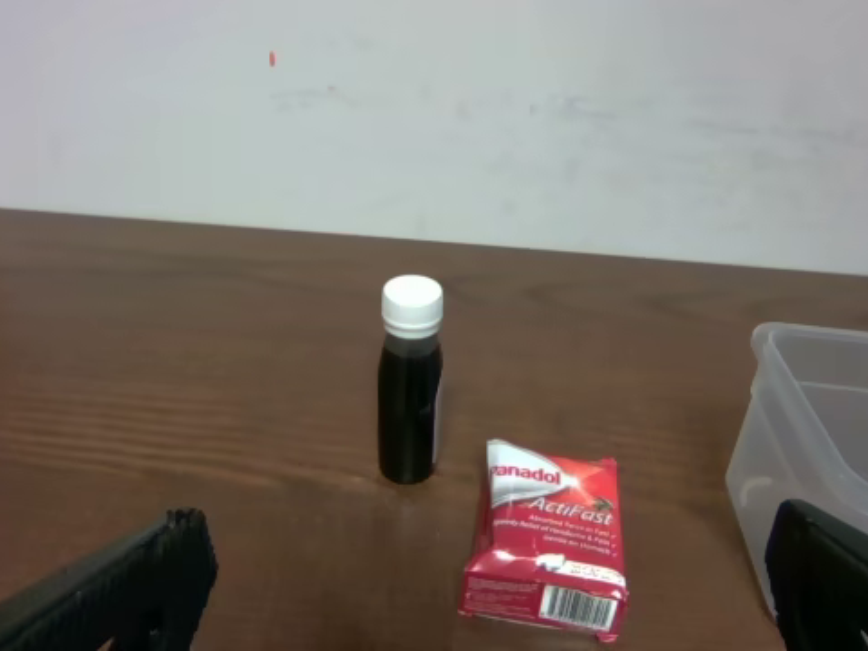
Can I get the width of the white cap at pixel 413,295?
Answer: 2.8 cm
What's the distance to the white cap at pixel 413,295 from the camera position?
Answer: 28.0 cm
